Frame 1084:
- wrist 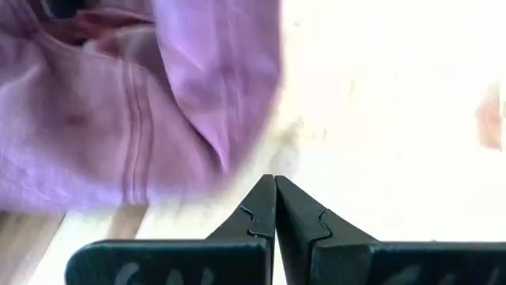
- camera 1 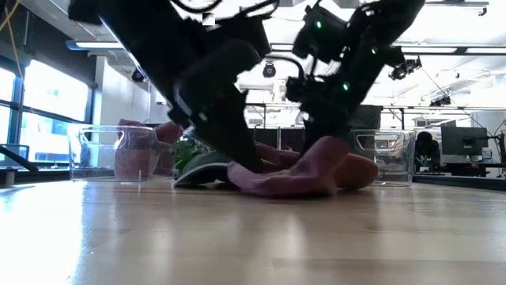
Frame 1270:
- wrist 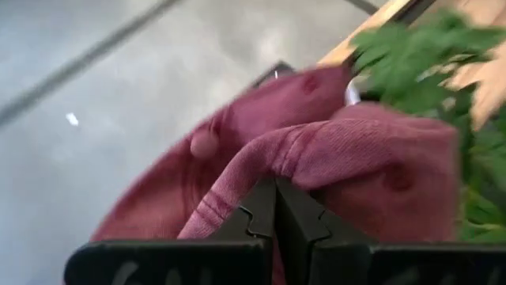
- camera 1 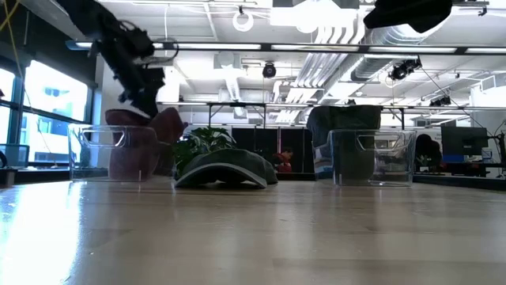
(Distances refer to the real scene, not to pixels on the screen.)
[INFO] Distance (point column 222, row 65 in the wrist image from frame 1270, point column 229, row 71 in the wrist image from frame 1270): 62 mm
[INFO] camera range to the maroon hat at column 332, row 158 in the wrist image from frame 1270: 95 mm
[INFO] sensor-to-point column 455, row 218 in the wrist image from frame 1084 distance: 132 mm
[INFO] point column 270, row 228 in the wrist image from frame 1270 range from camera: 64 mm
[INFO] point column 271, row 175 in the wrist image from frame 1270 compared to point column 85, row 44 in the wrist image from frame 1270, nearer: Point column 271, row 175 in the wrist image from frame 1270
